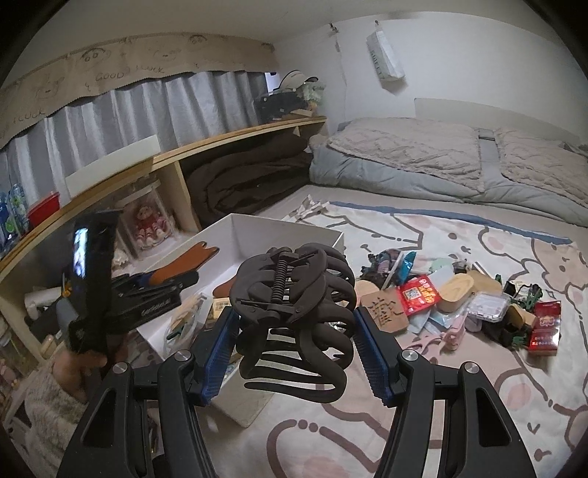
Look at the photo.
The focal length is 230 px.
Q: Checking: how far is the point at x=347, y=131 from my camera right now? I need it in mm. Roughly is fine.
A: The depth is 930 millimetres.
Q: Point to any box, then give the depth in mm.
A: x=331, y=235, 376 millimetres
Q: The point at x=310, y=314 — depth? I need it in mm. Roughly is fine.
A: The depth is 98 millimetres.
